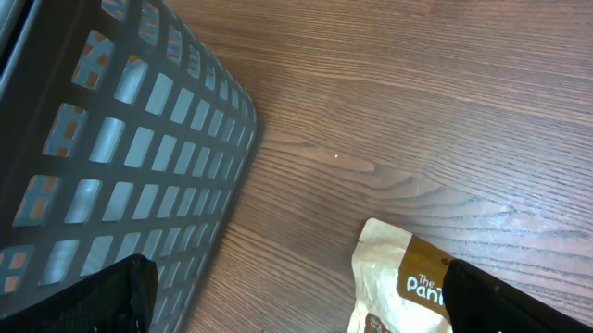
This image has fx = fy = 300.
In the pointing direction, the distance still to close between the jaws and the grey basket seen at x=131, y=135 is 3.8 inches.
In the tool frame, the up-or-down offset from the tool line to the grey basket is 0.4 inches up.
I need to move sideways to line up with the grey basket, and the move is 3.9 inches to the left.
